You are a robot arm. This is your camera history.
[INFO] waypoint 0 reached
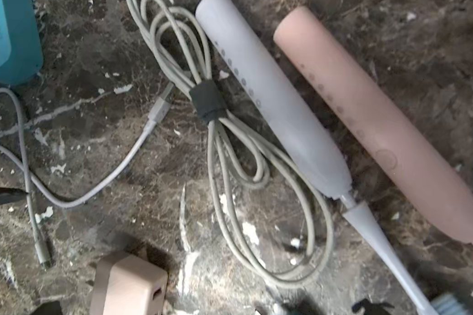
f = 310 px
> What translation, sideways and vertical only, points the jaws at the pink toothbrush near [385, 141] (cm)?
Right by 8.7 cm, then up by 1.9 cm
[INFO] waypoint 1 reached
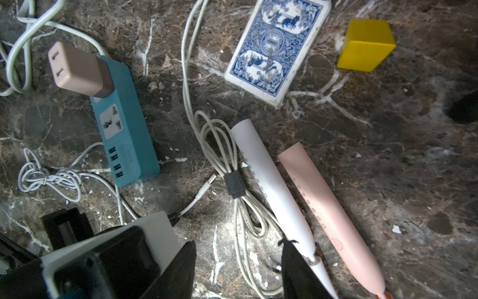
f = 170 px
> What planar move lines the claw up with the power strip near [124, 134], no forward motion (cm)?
Left by 14.3 cm, then up by 1.4 cm
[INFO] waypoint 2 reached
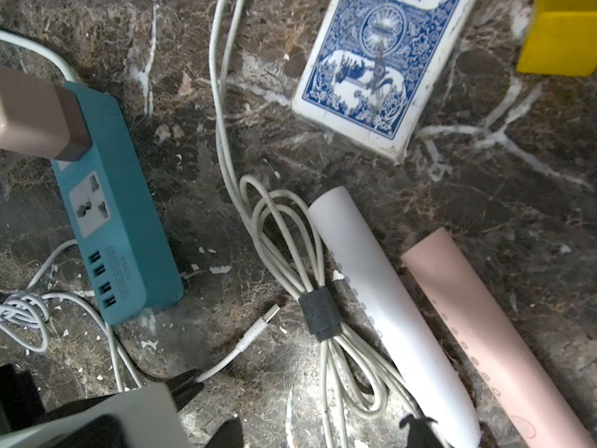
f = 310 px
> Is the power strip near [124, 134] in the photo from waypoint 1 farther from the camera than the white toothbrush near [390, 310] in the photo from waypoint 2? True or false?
True
